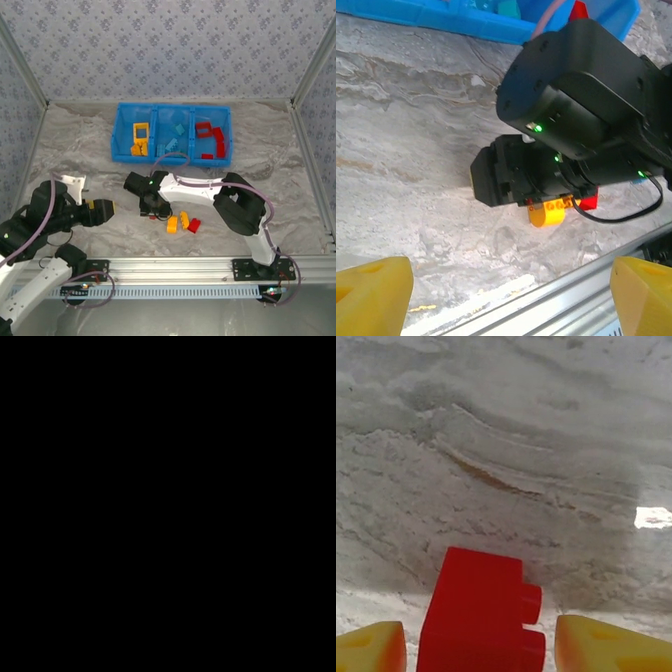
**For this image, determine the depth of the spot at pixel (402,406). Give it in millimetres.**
85 mm.

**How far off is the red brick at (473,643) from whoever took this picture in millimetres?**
74 mm.

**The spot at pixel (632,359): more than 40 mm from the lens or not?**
Yes.

